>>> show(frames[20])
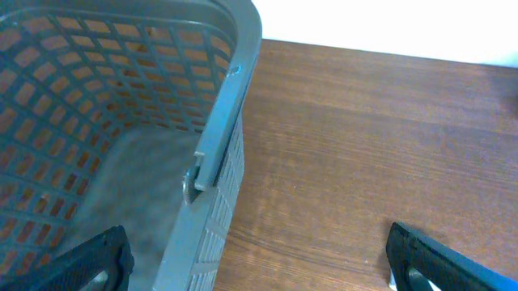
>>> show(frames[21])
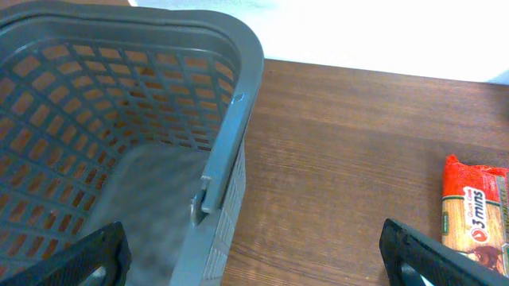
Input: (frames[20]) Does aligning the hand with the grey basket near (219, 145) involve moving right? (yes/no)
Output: No.
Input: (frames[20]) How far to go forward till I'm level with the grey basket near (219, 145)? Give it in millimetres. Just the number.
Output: 69
